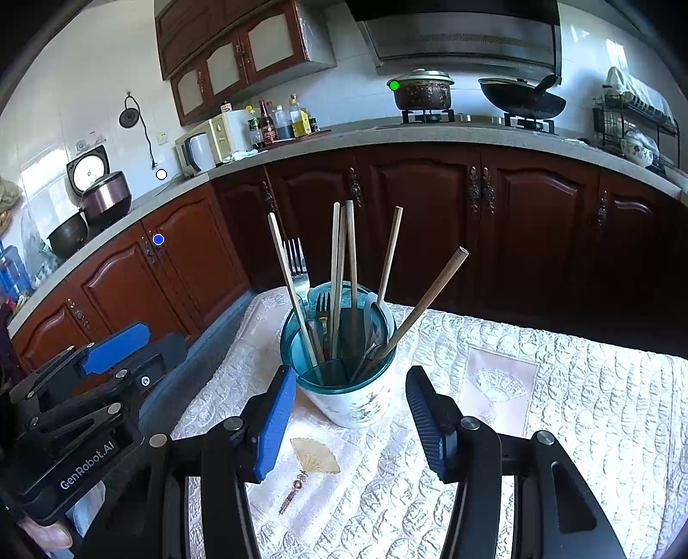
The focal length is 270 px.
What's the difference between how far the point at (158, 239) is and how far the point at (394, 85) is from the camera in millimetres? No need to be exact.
Close to 225 millimetres.

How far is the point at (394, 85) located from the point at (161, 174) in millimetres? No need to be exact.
approx 1458 millimetres

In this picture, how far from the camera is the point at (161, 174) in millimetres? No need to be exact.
1234 millimetres from the camera.

